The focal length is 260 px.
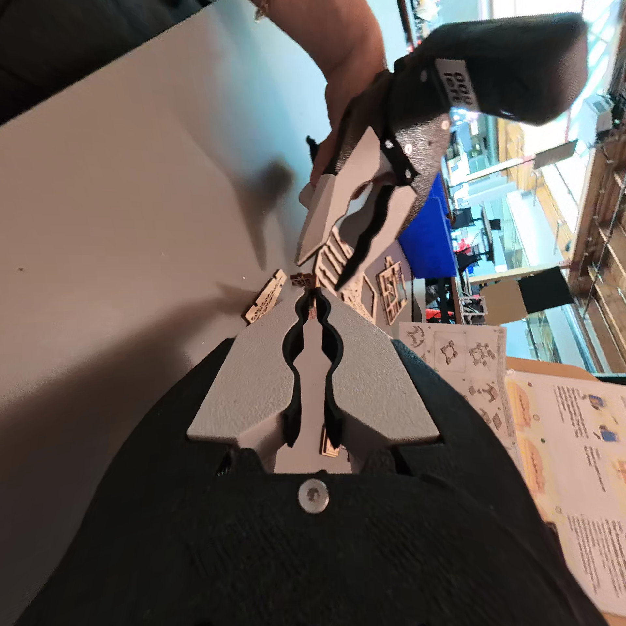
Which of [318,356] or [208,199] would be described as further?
[318,356]

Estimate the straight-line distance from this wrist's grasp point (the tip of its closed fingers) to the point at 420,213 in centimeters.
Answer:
48.2

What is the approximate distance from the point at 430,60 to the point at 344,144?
0.082 meters

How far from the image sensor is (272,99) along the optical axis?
0.247 meters

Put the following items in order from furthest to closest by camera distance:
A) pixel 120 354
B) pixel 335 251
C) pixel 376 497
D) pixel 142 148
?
1. pixel 335 251
2. pixel 142 148
3. pixel 120 354
4. pixel 376 497

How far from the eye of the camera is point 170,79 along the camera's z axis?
156mm

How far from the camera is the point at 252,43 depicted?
0.766ft

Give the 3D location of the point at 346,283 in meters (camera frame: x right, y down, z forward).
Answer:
(0.028, -0.025, 0.221)

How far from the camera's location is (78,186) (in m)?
0.111

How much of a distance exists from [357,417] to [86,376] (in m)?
0.108

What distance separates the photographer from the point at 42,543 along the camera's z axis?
0.290ft

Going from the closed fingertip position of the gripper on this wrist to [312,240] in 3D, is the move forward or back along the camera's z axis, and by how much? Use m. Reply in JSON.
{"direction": "forward", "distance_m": 0.034}

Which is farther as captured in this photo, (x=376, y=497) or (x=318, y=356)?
(x=318, y=356)

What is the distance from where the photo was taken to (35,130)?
101 millimetres

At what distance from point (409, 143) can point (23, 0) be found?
0.222 metres

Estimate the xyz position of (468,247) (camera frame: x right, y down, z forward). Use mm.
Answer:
(2607, -1100, 4399)

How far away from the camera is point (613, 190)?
184.15 inches

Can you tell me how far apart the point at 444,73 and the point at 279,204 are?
145 millimetres

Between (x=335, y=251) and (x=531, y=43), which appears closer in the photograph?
(x=531, y=43)

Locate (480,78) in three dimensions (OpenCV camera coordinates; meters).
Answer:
(0.098, -0.137, 0.154)

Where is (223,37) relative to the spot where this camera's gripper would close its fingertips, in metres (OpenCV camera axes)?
(-0.069, -0.196, 0.048)

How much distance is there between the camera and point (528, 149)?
495.5 centimetres

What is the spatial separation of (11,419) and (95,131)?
0.122 meters

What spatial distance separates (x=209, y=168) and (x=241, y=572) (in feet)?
0.644

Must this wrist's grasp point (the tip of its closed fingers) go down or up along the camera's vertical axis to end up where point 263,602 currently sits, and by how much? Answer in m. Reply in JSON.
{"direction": "down", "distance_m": 0.056}

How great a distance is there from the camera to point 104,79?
125mm

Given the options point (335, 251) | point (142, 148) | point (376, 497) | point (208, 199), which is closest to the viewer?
point (376, 497)
